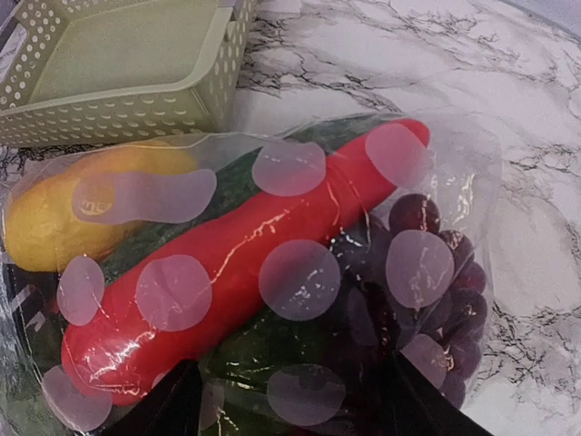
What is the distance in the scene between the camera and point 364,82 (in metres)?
0.229

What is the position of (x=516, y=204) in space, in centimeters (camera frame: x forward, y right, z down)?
(19.4, 17.9, -0.8)

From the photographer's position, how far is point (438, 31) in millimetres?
238

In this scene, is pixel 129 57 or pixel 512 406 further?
pixel 129 57

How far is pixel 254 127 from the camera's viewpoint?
0.228m

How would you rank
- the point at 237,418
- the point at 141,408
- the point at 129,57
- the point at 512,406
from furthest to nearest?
the point at 129,57 → the point at 512,406 → the point at 237,418 → the point at 141,408

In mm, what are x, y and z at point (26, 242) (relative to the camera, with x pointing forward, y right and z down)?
(106, -114, 12)

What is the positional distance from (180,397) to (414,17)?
0.334m

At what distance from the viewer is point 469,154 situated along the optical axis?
8.11 inches

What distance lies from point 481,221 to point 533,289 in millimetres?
70

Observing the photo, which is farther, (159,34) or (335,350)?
(159,34)

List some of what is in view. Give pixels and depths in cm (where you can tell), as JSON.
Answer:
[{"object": "long red plastic pepper", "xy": [245, 263]}, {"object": "yellow fruit", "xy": [49, 232], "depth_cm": 10.6}]

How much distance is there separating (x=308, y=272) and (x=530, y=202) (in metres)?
0.215

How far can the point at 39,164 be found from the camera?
0.812 feet

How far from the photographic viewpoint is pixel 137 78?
0.827 feet

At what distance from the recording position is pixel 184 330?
0.083 m

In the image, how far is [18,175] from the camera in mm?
249

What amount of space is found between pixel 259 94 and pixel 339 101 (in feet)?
0.207
